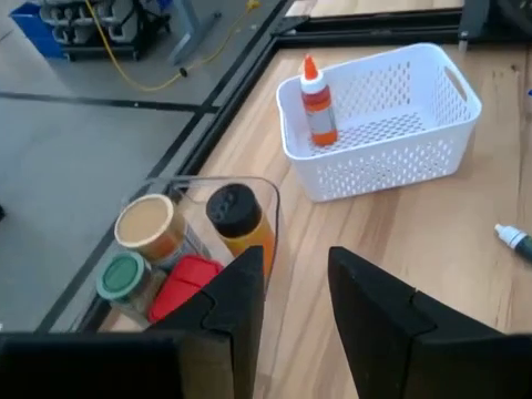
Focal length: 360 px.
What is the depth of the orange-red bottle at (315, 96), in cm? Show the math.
Actual size ≈ 11.5 cm
Edge pixels: (309, 55), (324, 145)
Size in pixels = √((324 - 309)² + (145 - 55)²) = 91 px
Depth = focal length · actual size / size in pixels = 360 · 11.5 / 91 = 45.5 cm
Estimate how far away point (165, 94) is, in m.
2.34
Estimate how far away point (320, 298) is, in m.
0.35
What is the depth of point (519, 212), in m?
0.35
